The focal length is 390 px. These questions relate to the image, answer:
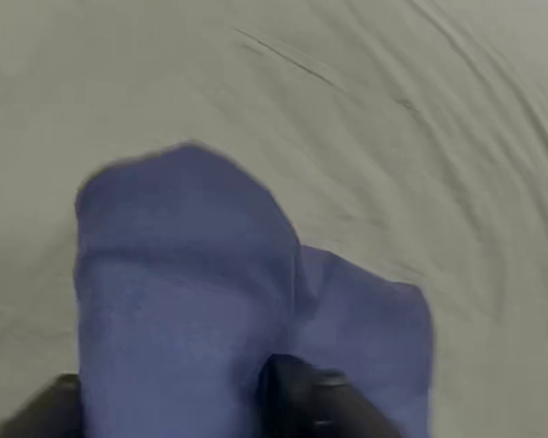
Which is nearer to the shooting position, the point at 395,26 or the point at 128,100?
the point at 128,100

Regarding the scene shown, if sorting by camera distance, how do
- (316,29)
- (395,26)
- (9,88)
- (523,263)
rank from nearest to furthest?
(9,88)
(523,263)
(316,29)
(395,26)

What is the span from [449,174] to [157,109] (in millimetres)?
231

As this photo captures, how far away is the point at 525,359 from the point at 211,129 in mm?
291

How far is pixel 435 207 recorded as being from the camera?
27.6cm

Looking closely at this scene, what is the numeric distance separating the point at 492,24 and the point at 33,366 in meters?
0.645

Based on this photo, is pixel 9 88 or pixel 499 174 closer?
pixel 9 88

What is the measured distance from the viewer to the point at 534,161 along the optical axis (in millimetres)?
350

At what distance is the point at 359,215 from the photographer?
0.252 m

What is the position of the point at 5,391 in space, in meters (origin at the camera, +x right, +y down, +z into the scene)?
(-0.130, 0.092, 0.150)

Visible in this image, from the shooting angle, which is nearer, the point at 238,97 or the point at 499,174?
the point at 238,97

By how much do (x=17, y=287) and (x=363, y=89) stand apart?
28.8 cm

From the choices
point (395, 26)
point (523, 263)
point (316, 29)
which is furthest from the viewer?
point (395, 26)

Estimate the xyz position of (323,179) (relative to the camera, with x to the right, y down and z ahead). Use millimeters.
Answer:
(33, -26, 255)

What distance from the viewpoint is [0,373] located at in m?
0.152

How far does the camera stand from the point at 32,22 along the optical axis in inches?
9.31

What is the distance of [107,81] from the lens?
235 millimetres

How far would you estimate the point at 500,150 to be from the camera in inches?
13.18

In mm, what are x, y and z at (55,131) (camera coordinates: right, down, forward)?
(-135, -55, 210)

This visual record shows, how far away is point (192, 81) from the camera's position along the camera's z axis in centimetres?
25.6

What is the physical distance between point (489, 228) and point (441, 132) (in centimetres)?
9.0

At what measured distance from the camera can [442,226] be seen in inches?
10.68

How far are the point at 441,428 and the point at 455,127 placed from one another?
0.810 feet
